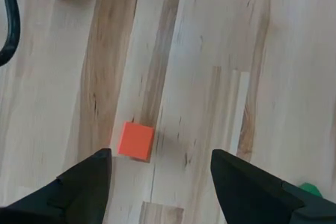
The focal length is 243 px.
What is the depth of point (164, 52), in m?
0.26
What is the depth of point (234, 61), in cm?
25.8
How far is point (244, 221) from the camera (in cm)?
8.1
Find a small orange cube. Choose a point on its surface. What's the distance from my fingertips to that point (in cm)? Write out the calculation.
Where the fingertips would meet: at (166, 161), depth ≈ 11.0 cm
Small orange cube: at (135, 141), depth ≈ 22.6 cm
Ahead = object depth − fingertip depth = 22.6 − 11.0 = 11.6 cm
Right of the fingertips ≈ -1.7 cm
Down from the fingertips ≈ 0.1 cm
Distance = √(ahead² + right² + down²) = √(11.6² + (-1.7)² + 0.1²) = 11.7 cm
